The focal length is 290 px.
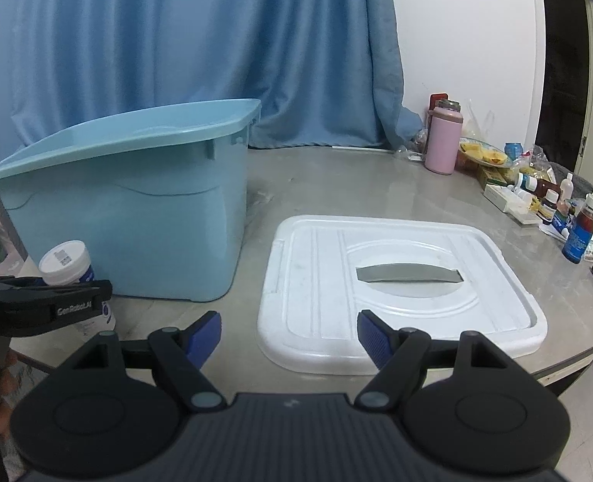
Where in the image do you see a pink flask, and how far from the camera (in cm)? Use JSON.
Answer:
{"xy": [444, 143], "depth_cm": 60.9}

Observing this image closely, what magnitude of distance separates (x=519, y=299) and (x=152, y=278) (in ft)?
1.329

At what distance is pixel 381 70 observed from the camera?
65.2cm

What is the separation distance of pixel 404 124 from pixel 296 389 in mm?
739

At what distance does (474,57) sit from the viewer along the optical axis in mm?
678

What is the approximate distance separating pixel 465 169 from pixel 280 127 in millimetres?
527

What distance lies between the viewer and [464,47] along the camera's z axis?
2.174 feet

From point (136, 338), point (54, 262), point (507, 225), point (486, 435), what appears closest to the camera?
point (486, 435)

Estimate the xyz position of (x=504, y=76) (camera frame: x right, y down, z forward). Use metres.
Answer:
(0.755, -0.603, 0.706)

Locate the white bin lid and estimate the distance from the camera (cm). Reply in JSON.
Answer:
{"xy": [394, 290], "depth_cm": 28.2}

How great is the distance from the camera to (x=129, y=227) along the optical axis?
0.215 m

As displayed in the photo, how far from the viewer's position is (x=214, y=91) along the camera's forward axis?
63.9cm

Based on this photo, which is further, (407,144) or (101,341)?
(407,144)

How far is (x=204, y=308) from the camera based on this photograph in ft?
0.884

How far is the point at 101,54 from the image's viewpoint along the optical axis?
0.580 meters

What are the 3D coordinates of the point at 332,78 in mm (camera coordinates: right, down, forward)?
(102, -460, 715)

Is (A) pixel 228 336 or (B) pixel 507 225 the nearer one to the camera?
(A) pixel 228 336

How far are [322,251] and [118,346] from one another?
27.7 cm

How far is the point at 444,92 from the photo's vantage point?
75.3cm

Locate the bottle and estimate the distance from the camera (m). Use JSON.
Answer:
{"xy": [68, 268], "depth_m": 0.178}
